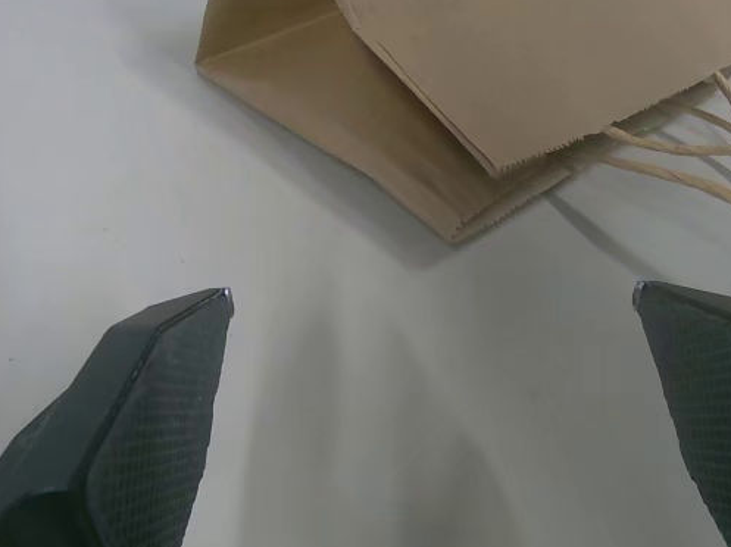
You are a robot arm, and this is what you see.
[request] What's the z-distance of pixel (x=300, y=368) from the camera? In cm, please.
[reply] 14.2 cm
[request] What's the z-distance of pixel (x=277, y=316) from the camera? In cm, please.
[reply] 15.2 cm
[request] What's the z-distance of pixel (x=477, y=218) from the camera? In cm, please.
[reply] 18.5 cm
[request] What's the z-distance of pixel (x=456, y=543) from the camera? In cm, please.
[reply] 11.7 cm
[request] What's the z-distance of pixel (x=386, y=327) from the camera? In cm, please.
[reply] 15.4 cm
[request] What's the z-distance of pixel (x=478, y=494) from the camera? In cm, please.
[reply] 12.4 cm
